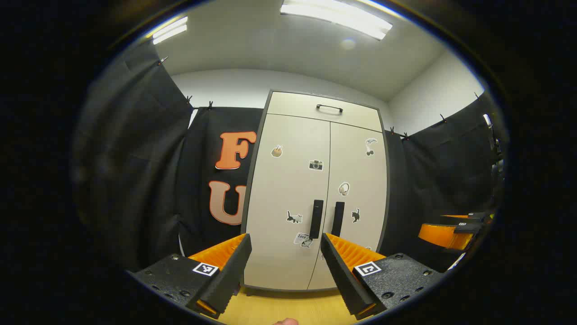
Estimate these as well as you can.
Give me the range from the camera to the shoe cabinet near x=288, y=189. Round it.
46 cm.
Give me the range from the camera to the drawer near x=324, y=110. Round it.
56 cm.
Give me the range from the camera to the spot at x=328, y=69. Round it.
163 cm.
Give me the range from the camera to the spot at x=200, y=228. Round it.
82 cm.
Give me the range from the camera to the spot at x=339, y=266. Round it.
8 cm.
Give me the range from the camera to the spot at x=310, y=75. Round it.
183 cm.
